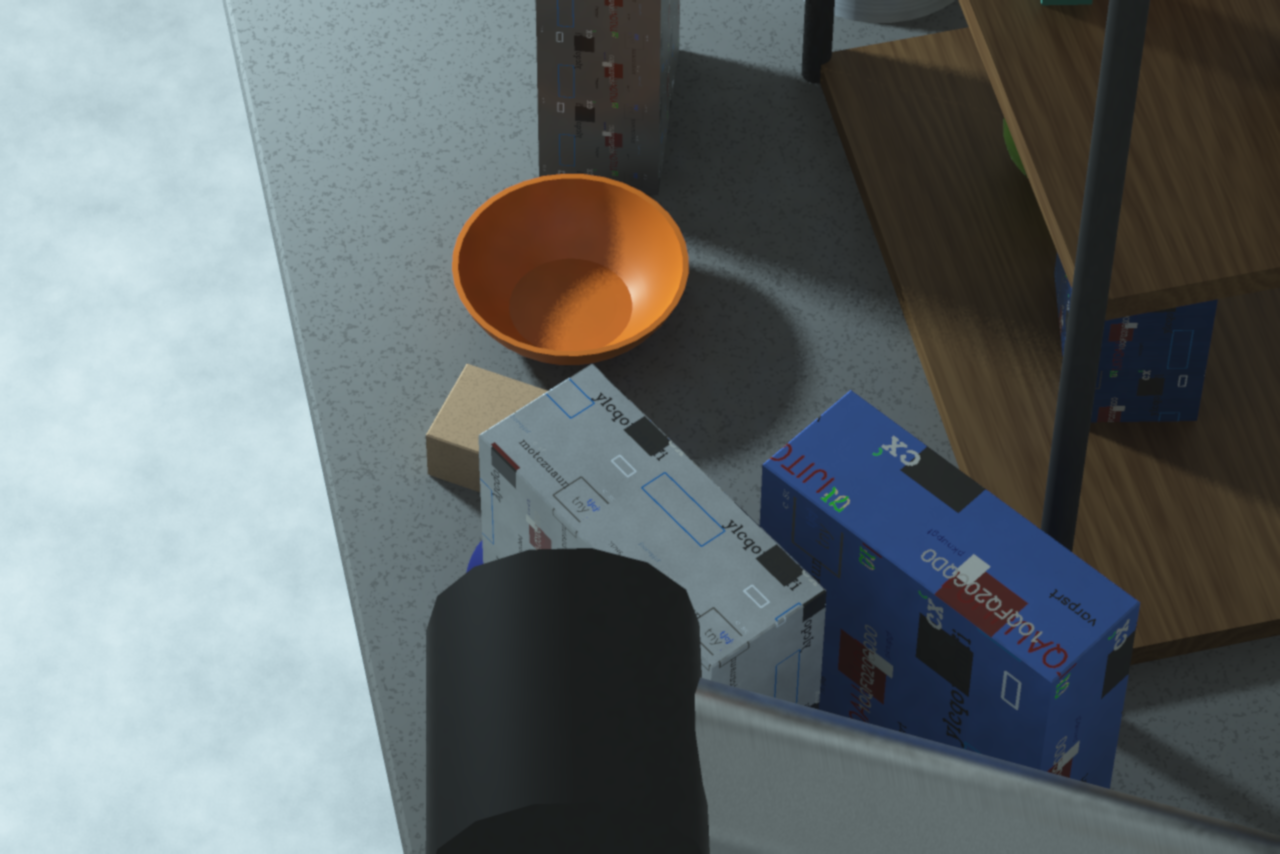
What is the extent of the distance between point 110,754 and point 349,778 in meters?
0.16

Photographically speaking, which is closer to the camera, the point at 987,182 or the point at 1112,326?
the point at 1112,326

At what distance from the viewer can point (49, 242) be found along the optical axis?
3.12m

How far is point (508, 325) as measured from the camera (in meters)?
2.19

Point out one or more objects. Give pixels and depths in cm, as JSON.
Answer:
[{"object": "bowl", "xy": [570, 268], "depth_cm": 221.7}]

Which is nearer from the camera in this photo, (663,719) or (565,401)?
(663,719)

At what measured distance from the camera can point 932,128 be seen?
7.422 feet

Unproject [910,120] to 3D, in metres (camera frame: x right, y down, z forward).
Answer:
(0.139, -0.157, 2.265)

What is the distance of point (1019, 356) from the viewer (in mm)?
2171

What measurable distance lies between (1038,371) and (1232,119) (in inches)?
11.16

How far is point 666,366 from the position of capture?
2.18m

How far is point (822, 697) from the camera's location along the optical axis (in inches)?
77.64

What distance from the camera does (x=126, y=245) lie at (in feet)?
10.22

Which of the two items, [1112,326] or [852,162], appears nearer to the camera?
[1112,326]

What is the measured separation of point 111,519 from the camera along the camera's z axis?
9.743 feet

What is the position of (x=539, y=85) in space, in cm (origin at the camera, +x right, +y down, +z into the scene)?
(-5.0, -16.9, 219.5)

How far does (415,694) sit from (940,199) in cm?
39.0

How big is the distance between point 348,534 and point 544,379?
0.436ft
